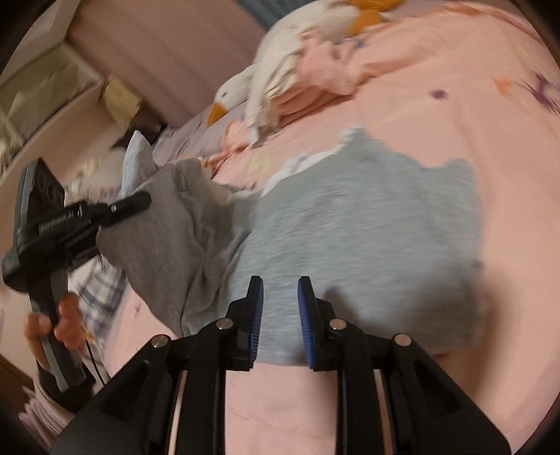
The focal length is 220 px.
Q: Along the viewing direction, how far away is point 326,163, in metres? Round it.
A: 0.22m
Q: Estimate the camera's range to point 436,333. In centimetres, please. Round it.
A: 9cm
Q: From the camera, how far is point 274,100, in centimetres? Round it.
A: 37cm
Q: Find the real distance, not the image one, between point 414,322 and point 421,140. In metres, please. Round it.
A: 0.19m
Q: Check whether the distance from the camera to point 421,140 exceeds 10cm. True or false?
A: True
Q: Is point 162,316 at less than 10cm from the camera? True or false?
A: False
